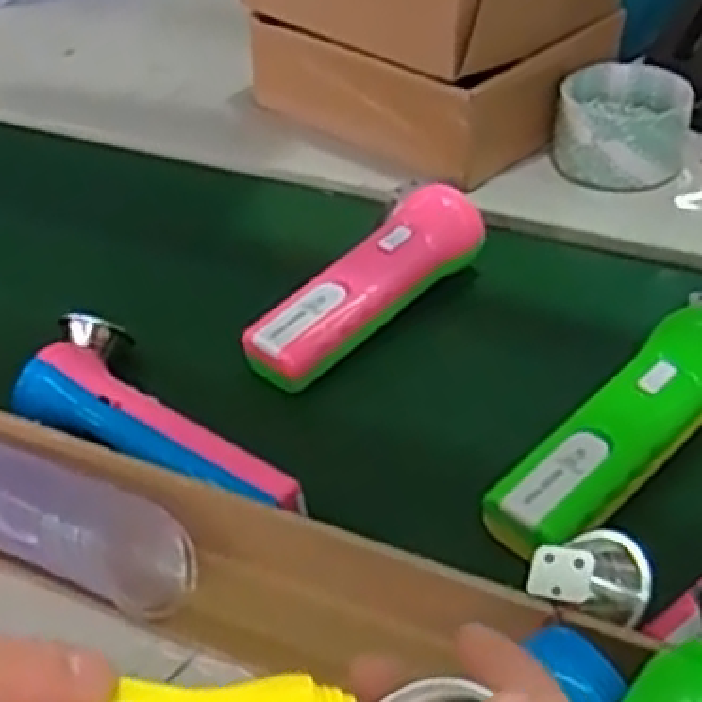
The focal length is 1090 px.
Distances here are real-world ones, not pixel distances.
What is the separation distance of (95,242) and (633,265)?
0.36m

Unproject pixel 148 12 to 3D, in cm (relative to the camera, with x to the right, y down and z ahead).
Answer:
(-19.2, -32.2, 102.9)

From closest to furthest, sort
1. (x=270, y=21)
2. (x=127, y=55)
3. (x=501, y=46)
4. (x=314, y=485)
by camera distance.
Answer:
(x=314, y=485), (x=501, y=46), (x=270, y=21), (x=127, y=55)

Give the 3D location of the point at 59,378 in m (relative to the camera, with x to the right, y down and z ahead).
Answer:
(-0.145, 0.014, 0.538)

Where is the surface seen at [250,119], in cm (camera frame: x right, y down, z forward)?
(-7.7, -17.7, 83.3)

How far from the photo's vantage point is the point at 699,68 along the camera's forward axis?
2.594 ft

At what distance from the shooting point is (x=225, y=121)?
2.746ft

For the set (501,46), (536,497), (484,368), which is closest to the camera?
(536,497)

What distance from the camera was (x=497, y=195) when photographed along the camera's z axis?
736 millimetres

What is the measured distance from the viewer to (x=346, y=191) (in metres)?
0.76

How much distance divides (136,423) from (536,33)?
1.262 feet

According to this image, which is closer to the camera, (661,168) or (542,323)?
(542,323)

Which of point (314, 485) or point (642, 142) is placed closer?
point (314, 485)

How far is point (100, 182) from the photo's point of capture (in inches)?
30.60

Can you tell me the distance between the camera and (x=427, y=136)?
2.395 feet

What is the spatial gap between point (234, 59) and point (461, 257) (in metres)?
0.37

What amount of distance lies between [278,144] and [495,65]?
6.98 inches

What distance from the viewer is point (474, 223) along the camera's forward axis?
658mm

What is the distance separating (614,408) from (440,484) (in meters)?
0.09

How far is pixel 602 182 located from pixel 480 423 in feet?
0.80

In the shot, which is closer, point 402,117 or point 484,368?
point 484,368

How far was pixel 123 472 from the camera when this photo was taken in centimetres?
48.9

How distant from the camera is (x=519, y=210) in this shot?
72.7 cm
